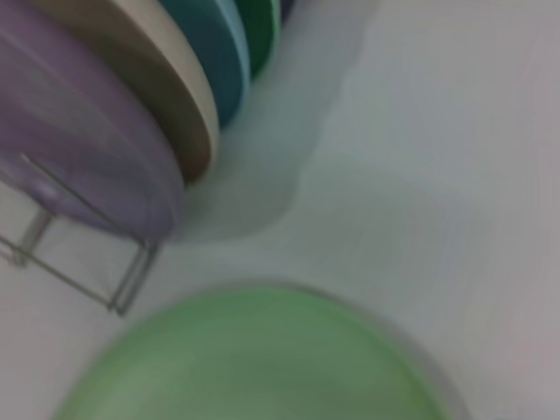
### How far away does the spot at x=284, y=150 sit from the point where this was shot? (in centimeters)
Close to 33.5 cm.

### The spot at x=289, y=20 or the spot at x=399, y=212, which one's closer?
The spot at x=399, y=212 sits closer.

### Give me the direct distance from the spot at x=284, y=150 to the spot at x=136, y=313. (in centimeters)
approx 12.4 cm

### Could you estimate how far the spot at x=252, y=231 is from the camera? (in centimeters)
31.4 cm or so.

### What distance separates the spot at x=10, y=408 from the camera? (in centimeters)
Close to 30.3 cm.

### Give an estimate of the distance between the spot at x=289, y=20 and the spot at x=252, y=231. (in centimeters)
My estimate is 15.8 cm.

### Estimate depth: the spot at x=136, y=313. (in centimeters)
Looks like 30.9 cm.

